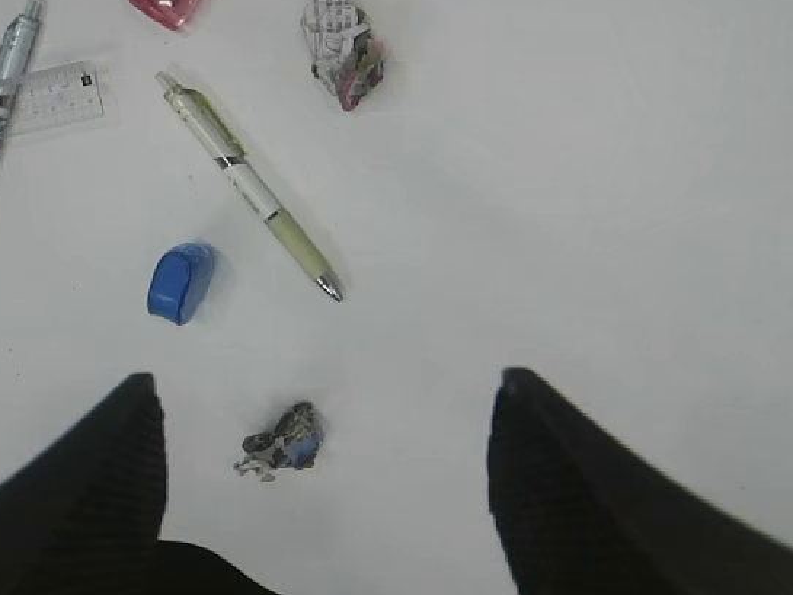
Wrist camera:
**Question:** What offset, measured in the gripper's frame, separates the fingertips from the paper scrap?
A: left: 0.6 inches, up: 6.2 inches, forward: 6.8 inches B: left: 0.6 inches, down: 6.2 inches, forward: 6.8 inches
**Answer:** B

